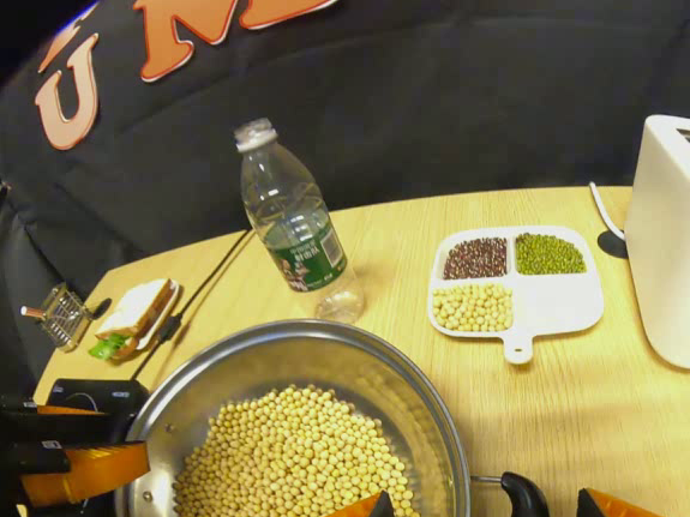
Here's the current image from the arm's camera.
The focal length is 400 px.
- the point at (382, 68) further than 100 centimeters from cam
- no
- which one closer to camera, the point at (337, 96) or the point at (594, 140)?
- the point at (594, 140)
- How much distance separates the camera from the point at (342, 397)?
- 29.1 centimeters
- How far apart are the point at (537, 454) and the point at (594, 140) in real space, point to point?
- 52.3 centimeters
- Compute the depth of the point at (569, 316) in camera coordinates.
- 30.1 centimeters
